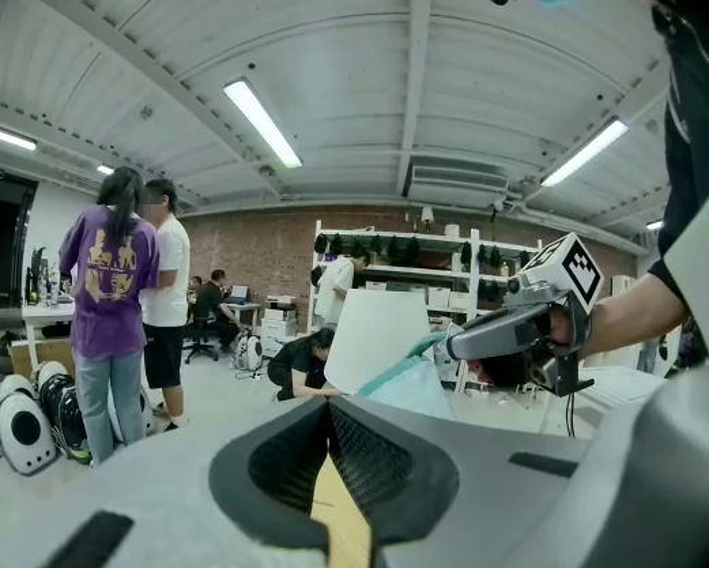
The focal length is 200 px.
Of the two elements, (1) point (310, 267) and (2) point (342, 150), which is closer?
(2) point (342, 150)

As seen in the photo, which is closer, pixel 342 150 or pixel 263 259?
pixel 342 150

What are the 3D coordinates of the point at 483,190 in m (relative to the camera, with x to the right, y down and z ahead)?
(1.832, -1.315, 2.574)

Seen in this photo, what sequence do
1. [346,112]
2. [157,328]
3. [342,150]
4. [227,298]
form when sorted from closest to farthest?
[157,328], [346,112], [342,150], [227,298]

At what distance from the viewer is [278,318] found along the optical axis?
2.832 m

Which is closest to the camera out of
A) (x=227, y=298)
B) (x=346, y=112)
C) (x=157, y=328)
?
(x=157, y=328)

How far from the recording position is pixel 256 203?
11.678ft

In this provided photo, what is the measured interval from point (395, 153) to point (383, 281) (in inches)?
64.10

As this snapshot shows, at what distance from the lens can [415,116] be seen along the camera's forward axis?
1.651m

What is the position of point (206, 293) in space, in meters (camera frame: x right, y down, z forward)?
(-2.072, 0.117, 2.435)

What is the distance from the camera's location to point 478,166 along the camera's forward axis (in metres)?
2.360

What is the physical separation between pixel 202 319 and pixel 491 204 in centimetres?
466.6

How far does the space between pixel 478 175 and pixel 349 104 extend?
6.018 ft

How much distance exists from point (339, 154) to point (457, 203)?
2004 millimetres

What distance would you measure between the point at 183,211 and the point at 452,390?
251.16 inches

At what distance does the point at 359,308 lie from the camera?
1.146 feet

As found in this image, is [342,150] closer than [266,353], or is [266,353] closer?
[342,150]

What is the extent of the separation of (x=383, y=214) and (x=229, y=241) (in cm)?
304.2

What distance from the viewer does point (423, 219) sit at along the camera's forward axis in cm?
265.8

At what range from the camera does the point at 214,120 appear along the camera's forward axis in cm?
165.8

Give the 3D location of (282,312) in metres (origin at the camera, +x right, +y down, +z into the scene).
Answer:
(-1.046, 0.416, 2.840)

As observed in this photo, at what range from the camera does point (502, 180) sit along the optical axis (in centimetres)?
236.2

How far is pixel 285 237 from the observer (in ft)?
11.641
